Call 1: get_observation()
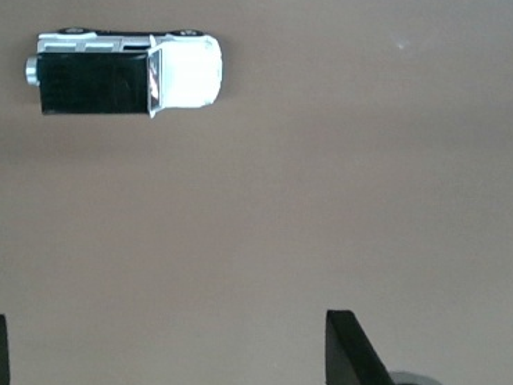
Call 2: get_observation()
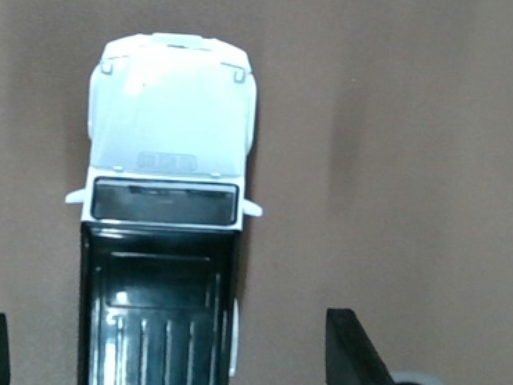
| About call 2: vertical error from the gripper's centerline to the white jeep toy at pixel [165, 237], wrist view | 3.2 cm up. |
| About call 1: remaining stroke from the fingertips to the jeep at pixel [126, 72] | 19.2 cm. |
